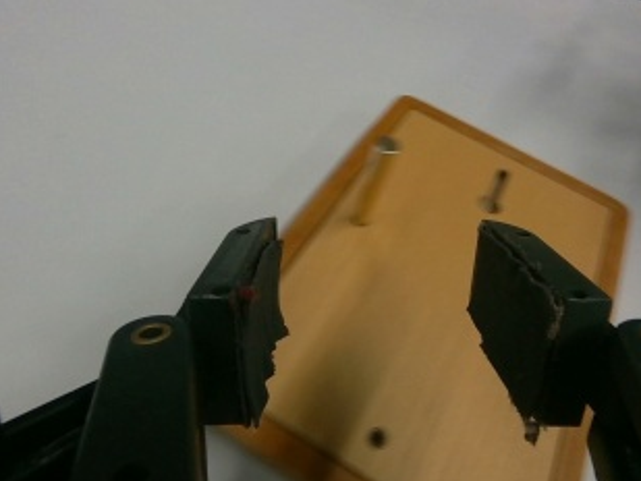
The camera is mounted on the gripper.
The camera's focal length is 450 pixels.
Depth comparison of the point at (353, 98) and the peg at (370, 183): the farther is the point at (353, 98).
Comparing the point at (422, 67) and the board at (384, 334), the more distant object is the point at (422, 67).
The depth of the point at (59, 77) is 8.9 inches.
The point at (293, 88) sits 9.7 inches from the camera.
